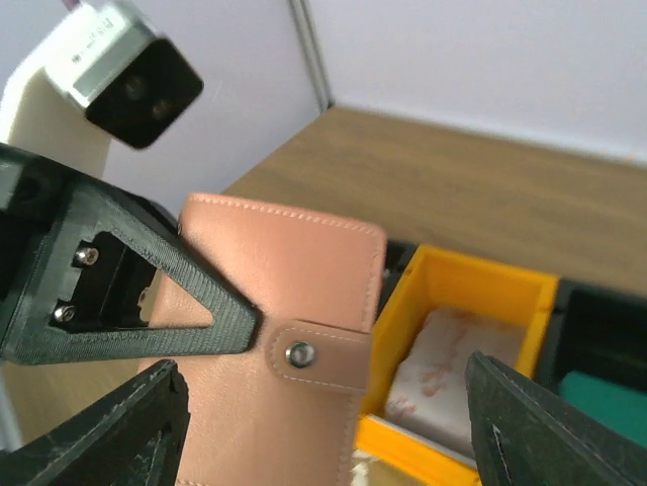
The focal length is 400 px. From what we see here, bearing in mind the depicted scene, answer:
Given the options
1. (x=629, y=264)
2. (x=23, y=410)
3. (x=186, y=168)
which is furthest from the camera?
(x=186, y=168)

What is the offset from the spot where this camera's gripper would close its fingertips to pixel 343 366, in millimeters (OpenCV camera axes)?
(6, 11, 47)

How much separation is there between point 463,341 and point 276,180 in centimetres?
42.0

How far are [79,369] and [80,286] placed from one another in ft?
1.469

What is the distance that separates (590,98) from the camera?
48.8 cm

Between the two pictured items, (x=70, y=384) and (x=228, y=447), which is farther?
(x=70, y=384)

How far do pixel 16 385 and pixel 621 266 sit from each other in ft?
2.364

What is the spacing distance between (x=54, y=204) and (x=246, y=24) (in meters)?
0.650

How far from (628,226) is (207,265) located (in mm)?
463

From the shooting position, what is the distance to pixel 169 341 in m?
0.137

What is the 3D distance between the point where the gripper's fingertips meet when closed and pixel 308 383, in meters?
0.050

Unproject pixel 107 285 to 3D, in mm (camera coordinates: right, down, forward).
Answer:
(-81, 15, 147)

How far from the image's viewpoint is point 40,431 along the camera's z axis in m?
0.444

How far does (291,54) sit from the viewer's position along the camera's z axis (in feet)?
2.468

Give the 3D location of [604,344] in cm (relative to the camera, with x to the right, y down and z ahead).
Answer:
(23.2, 8.3, 32.6)

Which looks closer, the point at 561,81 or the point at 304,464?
the point at 304,464

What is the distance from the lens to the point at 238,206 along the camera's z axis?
0.147 m

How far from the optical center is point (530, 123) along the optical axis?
22.16 inches

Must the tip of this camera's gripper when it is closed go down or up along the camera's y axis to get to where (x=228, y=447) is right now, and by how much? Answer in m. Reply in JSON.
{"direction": "down", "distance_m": 0.039}

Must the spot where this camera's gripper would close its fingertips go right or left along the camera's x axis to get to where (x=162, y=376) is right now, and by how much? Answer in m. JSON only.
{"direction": "left", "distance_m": 0.036}

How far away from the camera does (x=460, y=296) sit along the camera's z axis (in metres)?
0.380

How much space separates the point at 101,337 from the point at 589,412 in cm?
32.9

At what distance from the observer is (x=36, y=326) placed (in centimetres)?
12.9

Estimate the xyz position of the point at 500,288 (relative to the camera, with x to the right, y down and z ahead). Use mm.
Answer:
(154, 38, 346)

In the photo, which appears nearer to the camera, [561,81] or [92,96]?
[92,96]

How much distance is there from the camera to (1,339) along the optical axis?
0.127 meters

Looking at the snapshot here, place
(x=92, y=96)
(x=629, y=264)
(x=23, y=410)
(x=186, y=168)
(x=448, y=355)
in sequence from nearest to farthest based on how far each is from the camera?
(x=92, y=96), (x=448, y=355), (x=629, y=264), (x=23, y=410), (x=186, y=168)
